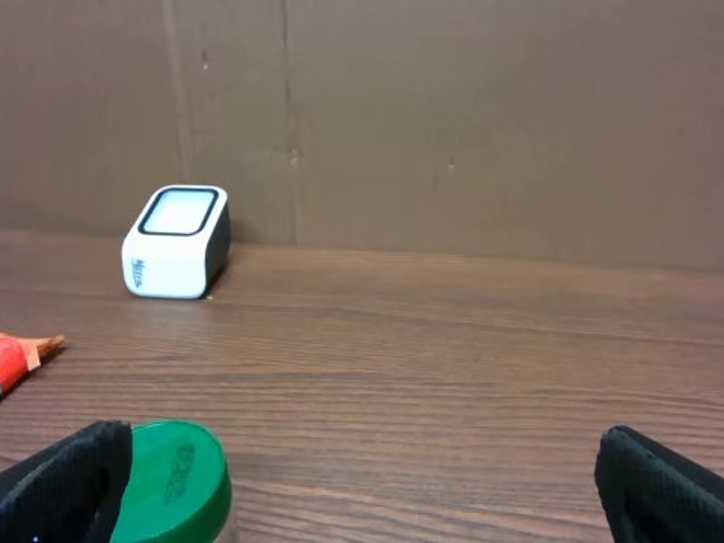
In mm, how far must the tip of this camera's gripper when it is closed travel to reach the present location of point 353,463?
243

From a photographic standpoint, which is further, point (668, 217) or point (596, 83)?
point (668, 217)

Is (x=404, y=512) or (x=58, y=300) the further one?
(x=58, y=300)

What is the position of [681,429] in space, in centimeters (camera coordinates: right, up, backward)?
(23.1, -11.4, -35.0)

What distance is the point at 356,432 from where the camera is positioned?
13.66 inches

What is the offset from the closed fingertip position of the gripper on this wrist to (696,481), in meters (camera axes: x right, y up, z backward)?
(0.047, 0.005, 0.026)

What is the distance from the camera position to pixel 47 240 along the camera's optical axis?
0.66 metres

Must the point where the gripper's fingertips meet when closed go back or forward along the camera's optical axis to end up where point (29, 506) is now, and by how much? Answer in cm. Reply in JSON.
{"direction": "back", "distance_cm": 2.6}

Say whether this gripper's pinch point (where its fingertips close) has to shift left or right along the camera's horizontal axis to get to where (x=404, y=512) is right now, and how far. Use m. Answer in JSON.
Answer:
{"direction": "right", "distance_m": 0.025}

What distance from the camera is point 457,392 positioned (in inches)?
15.13

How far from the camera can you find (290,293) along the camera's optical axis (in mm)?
529

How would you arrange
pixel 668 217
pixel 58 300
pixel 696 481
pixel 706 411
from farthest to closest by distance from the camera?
pixel 668 217, pixel 58 300, pixel 706 411, pixel 696 481

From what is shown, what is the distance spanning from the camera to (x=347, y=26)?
52.9 cm

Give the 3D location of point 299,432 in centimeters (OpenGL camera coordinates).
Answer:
(-4.4, -11.4, -34.7)

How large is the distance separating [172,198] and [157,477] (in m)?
0.39

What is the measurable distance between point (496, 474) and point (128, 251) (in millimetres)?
399

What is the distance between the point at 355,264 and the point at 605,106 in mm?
330

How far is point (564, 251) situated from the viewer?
0.61m

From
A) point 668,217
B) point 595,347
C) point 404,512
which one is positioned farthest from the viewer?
point 668,217

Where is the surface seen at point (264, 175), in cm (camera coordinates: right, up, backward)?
(-12.2, 12.0, -61.5)

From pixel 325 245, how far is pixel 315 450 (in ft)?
1.15

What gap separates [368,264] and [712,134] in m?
0.41

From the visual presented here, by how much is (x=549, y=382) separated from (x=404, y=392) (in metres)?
0.12

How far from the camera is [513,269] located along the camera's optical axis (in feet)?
1.93

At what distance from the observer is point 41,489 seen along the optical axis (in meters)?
0.07

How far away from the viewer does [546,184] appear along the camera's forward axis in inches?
22.61

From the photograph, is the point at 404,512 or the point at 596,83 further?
the point at 596,83
